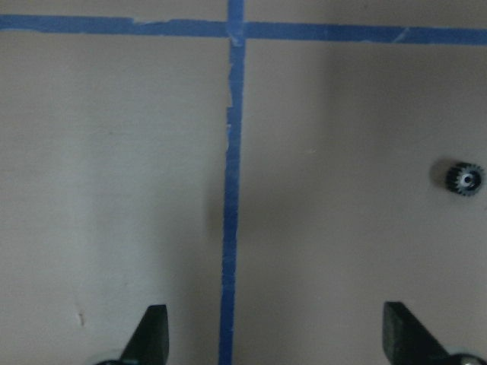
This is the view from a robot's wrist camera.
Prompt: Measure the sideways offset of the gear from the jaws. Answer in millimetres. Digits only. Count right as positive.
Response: +134

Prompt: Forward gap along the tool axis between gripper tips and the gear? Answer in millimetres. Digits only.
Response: 84

